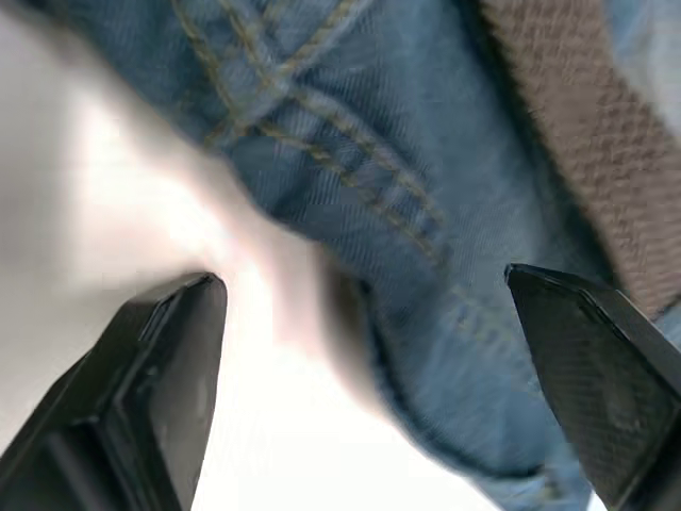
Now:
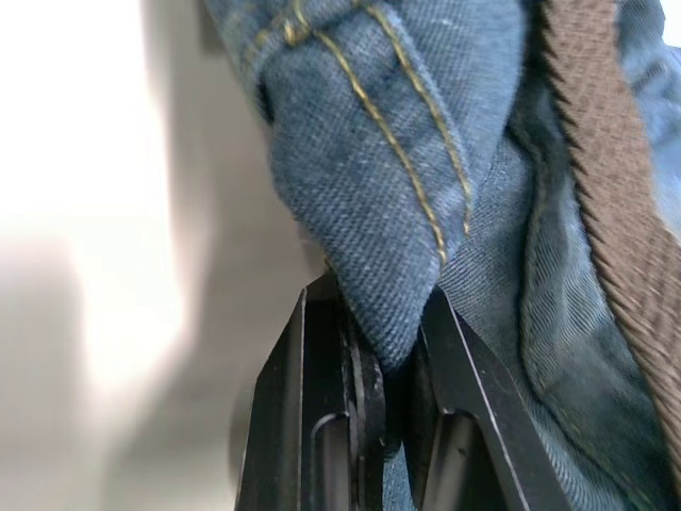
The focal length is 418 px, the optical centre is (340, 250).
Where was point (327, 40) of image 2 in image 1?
moved
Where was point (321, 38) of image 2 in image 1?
moved
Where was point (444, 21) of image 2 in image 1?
moved
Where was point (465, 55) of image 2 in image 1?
moved
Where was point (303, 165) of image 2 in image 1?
moved
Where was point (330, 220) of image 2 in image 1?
moved
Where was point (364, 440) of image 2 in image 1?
on the gripper
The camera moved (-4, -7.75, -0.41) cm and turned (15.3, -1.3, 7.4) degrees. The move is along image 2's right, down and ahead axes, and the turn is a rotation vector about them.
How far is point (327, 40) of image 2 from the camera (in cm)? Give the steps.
Same point in image 1: it moved, so can't triangulate
Depth by eye ≈ 6.1 cm
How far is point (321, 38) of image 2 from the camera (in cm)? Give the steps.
Same point in image 1: it moved, so can't triangulate
Depth by eye ≈ 6.2 cm
